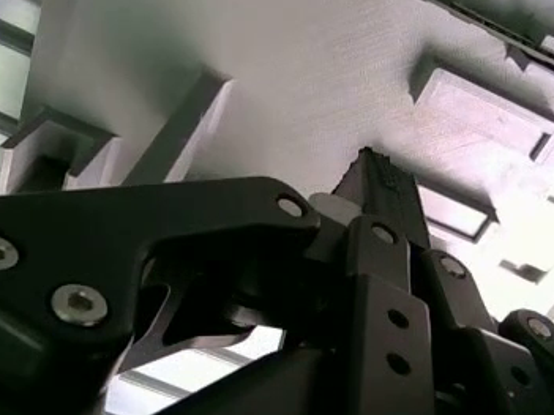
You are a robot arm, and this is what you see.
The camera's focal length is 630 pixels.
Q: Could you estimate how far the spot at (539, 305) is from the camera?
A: 11.6 inches
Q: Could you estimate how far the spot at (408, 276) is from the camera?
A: 4.5 inches
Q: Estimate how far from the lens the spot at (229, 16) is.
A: 9.4 inches
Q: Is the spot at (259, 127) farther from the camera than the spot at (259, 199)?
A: yes
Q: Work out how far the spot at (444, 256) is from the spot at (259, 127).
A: 5.6 inches
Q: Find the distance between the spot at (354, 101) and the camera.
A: 9.8 inches
